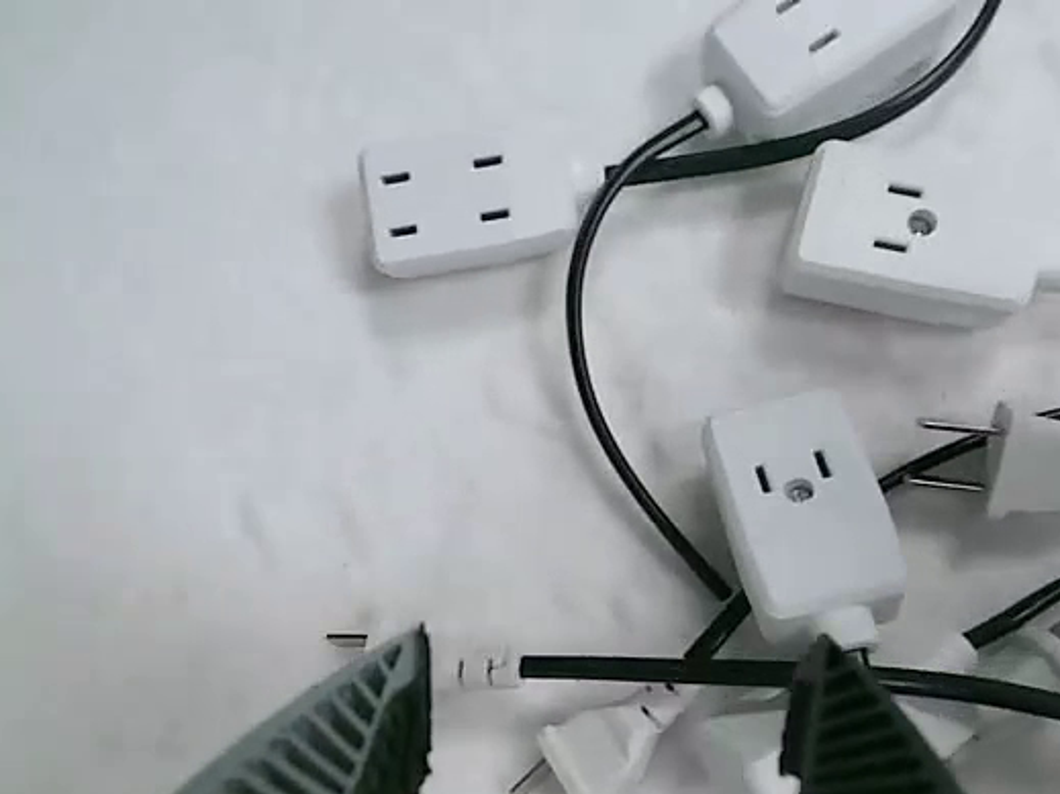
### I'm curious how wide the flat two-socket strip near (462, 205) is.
1.1 inches

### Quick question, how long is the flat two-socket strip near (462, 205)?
1.9 inches

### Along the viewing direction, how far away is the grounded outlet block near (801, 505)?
7.0 inches

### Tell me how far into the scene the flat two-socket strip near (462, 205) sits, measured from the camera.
7.9 inches

